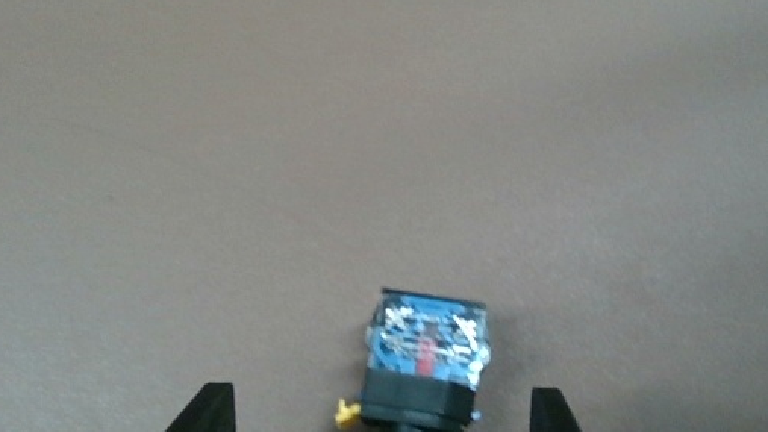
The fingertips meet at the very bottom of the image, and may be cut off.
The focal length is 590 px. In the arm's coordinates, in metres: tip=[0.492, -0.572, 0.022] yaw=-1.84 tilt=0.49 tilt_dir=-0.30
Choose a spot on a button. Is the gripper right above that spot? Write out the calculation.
Button: pixel (380, 402)
Spot straight below the gripper: (382, 430)
Offset right in the picture ≈ -0.001 m
Offset up in the picture ≈ 0.007 m
Picture right, in the arm's axes = (cos(yaw), sin(yaw)) = (cos(-1.84), sin(-1.84)) = (-0.266, -0.964)
Picture up, in the arm's axes = (-sin(yaw), cos(yaw)) = (0.964, -0.266)
Move = offset right × picture right + offset up × picture up = -0.001 × (-0.266, -0.964) + 0.007 × (0.964, -0.266) = (0.007, -0.001) m
New position = tip + move = (0.492, -0.572) + (0.007, -0.001) = (0.499, -0.573) m
Length of the move = √(0.007² + (-0.001)²) = 0.007 m
Lined up (within 0.02 m)? 0.007 < 0.02, so yes
